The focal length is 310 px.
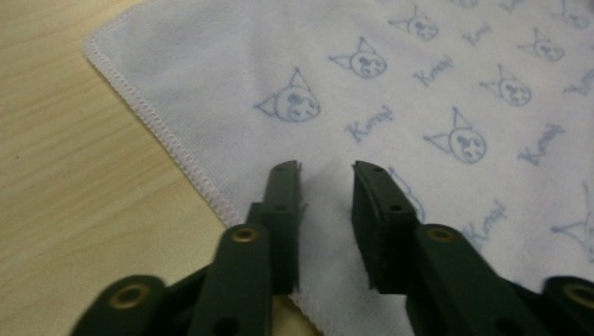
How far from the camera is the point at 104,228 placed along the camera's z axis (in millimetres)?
104

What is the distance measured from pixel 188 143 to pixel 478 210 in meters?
0.12

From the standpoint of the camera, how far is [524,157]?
0.15m

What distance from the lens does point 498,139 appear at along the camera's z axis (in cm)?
15.9

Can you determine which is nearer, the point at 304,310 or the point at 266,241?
the point at 266,241

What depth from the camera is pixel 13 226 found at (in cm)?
10.0

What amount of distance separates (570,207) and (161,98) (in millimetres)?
181

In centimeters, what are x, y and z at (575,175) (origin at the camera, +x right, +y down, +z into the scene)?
(13.9, 0.4, 15.1)

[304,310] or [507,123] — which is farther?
[507,123]

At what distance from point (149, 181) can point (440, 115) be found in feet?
0.47

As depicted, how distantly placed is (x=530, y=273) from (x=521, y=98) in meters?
0.12

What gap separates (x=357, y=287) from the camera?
0.09m

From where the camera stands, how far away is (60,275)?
0.10m

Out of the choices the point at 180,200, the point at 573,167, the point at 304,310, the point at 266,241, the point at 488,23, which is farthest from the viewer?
the point at 488,23

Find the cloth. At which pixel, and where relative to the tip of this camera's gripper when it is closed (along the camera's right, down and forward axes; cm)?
[433, 84], offset (6.7, -5.4, 5.6)

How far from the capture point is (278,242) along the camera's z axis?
0.07m

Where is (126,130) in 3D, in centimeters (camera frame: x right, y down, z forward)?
(-6.9, -1.5, 12.3)

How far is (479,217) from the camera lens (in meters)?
0.12
